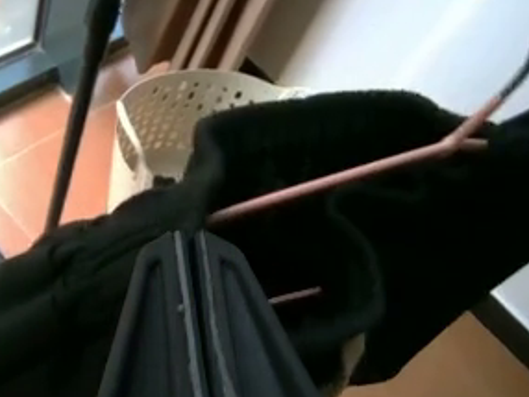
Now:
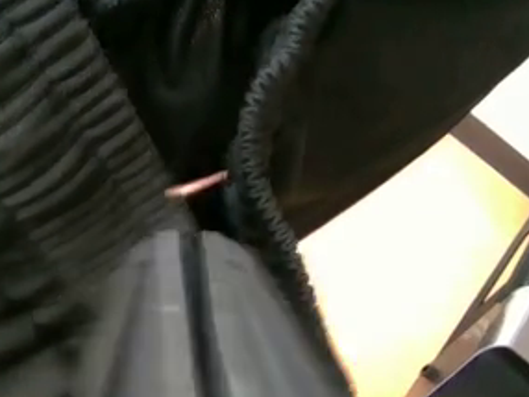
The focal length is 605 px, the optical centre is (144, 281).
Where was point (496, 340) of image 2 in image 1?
out of view
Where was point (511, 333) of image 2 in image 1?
out of view
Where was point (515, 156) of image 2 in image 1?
[520, 334]
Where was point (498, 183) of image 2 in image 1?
[503, 358]
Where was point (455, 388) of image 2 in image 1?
out of view
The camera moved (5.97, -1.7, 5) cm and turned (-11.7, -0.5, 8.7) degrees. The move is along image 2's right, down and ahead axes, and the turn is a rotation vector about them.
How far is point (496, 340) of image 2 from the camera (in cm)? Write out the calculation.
In image 1: out of view, so can't triangulate
Depth by eye ≈ 36.0 cm
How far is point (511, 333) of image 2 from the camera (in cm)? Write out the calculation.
In image 1: out of view, so can't triangulate
Depth by eye ≈ 35.8 cm
